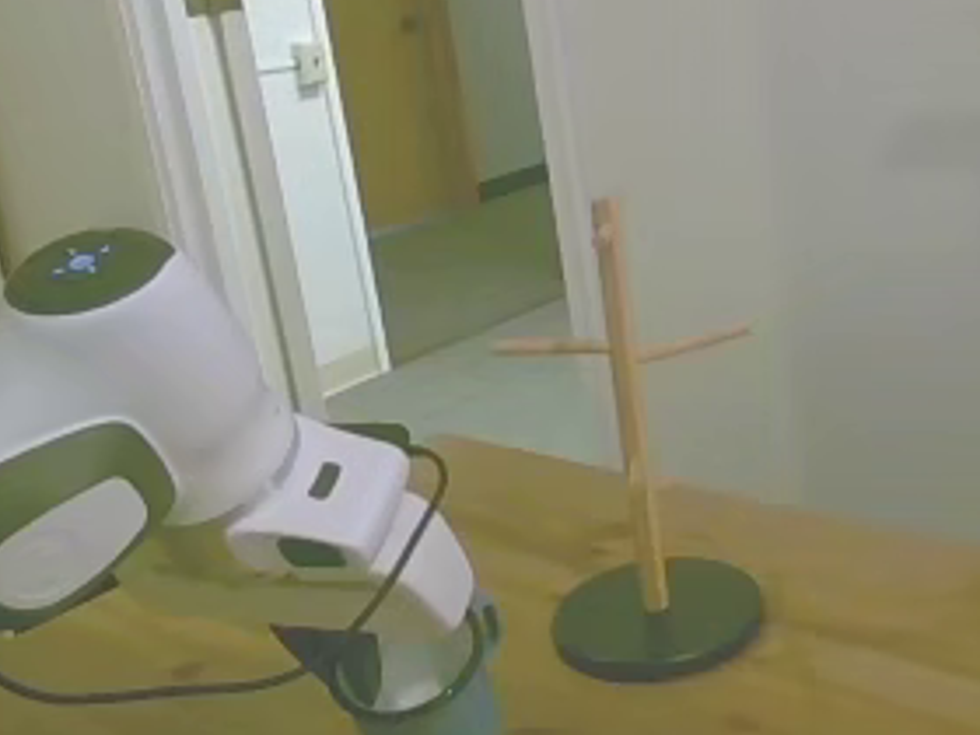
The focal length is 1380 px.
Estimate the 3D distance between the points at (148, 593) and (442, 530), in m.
0.182
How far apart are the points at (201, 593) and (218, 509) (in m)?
0.122
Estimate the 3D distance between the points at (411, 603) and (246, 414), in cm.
13.6
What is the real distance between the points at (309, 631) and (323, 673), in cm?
4.4
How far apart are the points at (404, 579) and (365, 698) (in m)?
0.163
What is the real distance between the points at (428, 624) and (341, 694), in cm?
13.2
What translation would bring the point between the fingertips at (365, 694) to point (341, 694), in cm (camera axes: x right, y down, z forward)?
-1.1, -0.5, -1.8
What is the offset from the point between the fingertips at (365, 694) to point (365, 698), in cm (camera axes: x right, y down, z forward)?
0.4, -0.4, -2.1
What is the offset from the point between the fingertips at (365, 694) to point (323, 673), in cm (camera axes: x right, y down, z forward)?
-1.8, -2.1, -3.1
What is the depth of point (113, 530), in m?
0.589
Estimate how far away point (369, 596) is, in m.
0.707
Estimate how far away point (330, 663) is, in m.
0.781
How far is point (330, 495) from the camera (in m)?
0.670
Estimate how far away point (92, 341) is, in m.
0.576
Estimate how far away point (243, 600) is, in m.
0.739
